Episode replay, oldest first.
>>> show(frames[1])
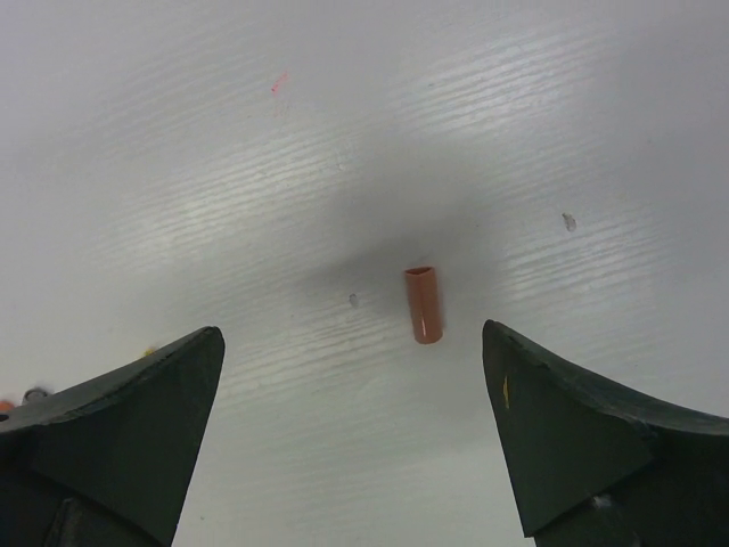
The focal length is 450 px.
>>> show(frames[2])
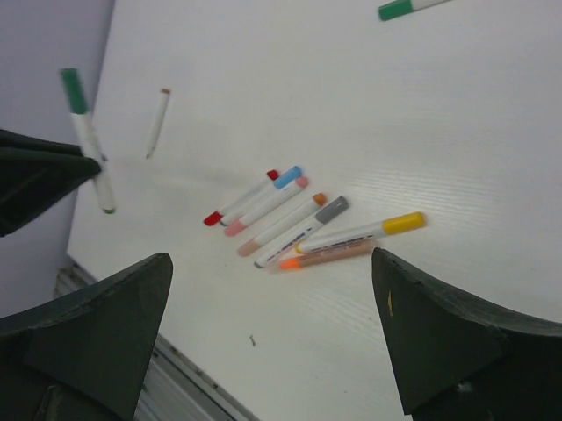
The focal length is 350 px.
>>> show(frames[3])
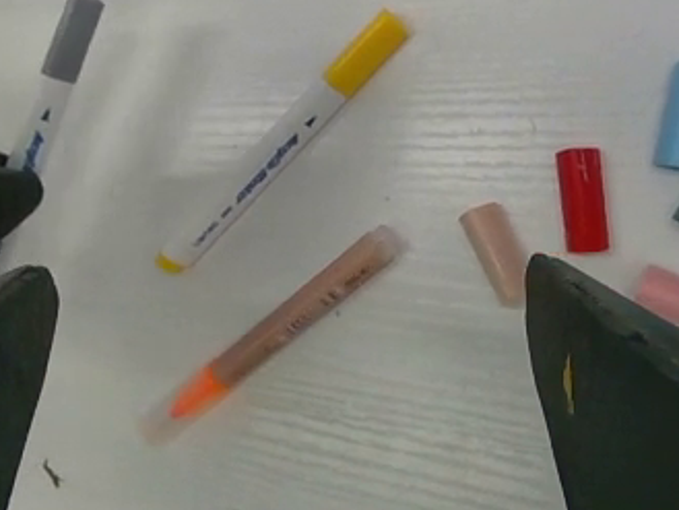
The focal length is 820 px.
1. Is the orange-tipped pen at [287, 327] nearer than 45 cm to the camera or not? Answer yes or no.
Yes
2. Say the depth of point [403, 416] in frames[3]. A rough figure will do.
27 cm
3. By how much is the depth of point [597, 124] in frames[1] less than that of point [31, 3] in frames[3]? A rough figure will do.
16 cm
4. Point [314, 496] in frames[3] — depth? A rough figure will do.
28 cm
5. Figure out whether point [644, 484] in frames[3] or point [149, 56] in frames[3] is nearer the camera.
Point [644, 484] in frames[3]
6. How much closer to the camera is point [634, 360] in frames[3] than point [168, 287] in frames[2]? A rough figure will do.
4 cm
